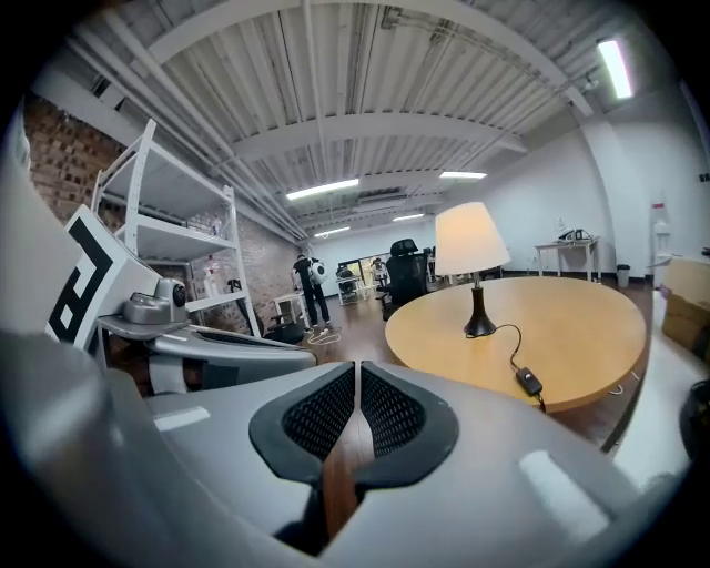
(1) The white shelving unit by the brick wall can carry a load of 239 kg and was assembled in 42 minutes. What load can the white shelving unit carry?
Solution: 239 kg
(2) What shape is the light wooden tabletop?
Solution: The tabletop is round.
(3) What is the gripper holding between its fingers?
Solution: Nothing
(4) Find the distance between the point at column 285, row 277 and the camera. Report lengths in meters.
Solution: 4.09 m
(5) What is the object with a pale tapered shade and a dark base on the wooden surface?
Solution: It is a table lamp.
(6) how far away is the point at column 492, row 182 from the camera in this shot
Report lengths in meters.
Solution: 3.24 m
(7) I need to know: is the point at column 206, row 282 nearer the camera than the point at column 353, row 230 is? (Y/N)
Solution: Y
(8) Depth order question: does the point at column 389, row 216 come after the lamp at pixel column 469, row 240 going away from the camera? (Y/N)
Solution: Y
